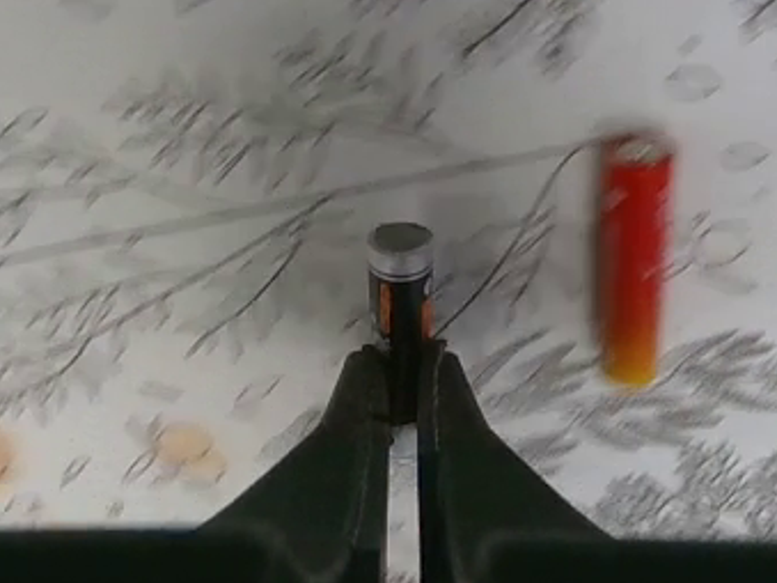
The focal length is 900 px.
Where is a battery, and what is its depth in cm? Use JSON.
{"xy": [638, 154], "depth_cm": 12.9}
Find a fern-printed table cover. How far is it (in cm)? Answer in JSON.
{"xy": [99, 3], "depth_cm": 12.4}
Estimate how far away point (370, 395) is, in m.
0.120
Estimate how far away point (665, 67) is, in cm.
12.8
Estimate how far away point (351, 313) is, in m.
0.155
